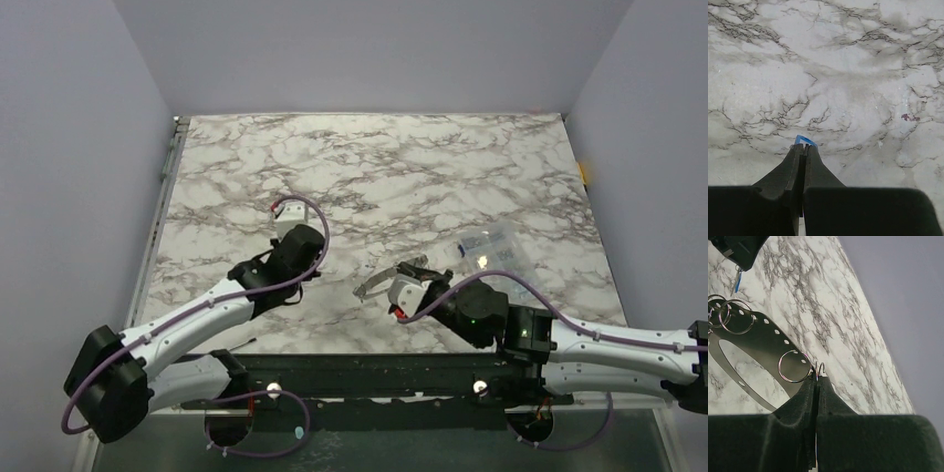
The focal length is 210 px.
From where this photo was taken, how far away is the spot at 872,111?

It's about 25.8 centimeters away.

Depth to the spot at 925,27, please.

27.5 centimeters or so.

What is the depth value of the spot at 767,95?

It's 23.5 centimeters away.

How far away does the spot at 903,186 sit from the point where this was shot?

Looks like 26.4 centimeters.

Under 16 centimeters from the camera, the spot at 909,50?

Nope

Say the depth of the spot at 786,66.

Looks like 24.0 centimeters.

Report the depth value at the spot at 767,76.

The spot at 767,76 sits about 23.6 centimeters away.

